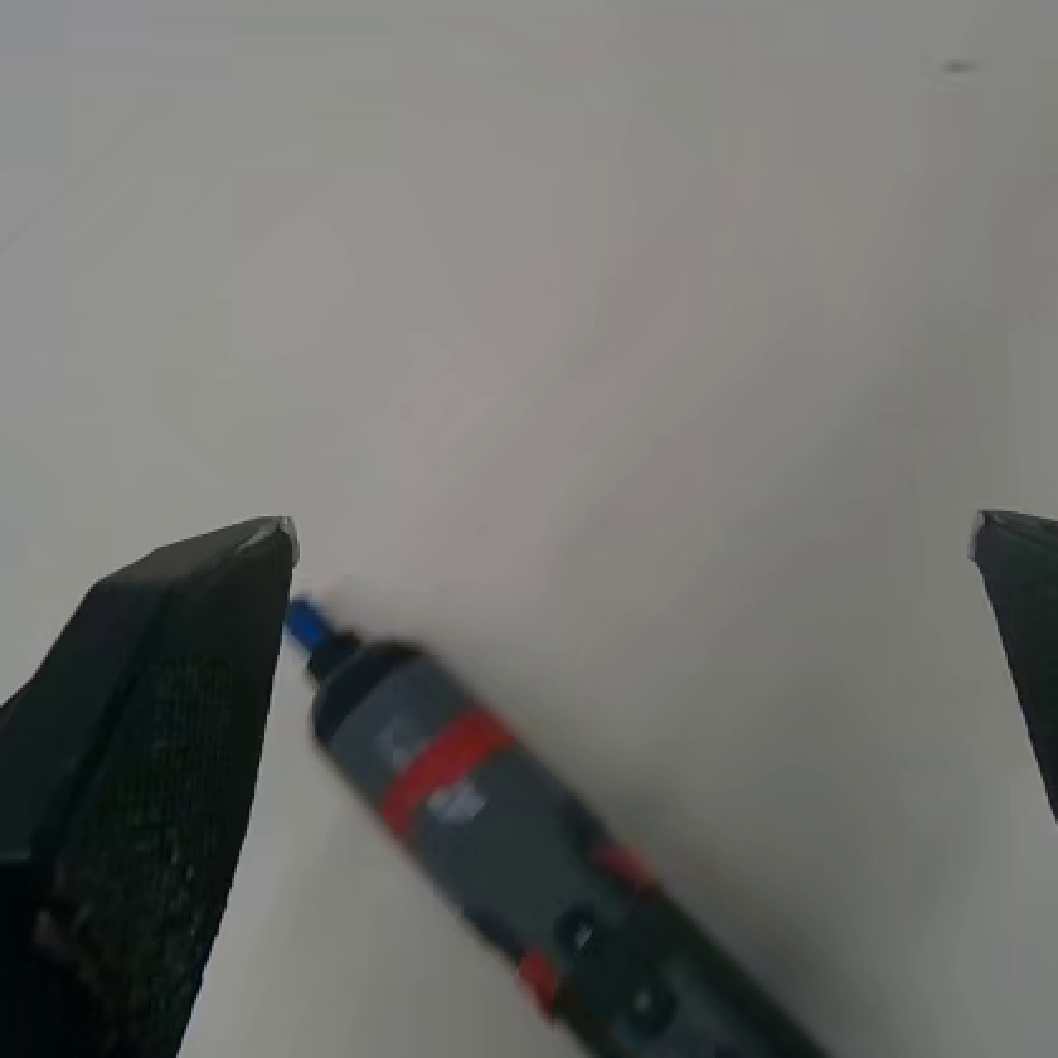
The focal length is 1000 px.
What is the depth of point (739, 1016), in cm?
16.0
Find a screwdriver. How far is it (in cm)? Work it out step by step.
Location: (505, 819)
Opposite edges: (464, 918), (582, 804)
Apparent size = sqrt((582 - 464)^2 + (918 - 804)^2) = 164 px
True size ≈ 2.9 cm
Distance from the camera = focal length * true size / apparent size = 1000 * 2.9 / 164 = 17.7 cm
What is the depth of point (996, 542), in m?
0.101
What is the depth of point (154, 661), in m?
0.069
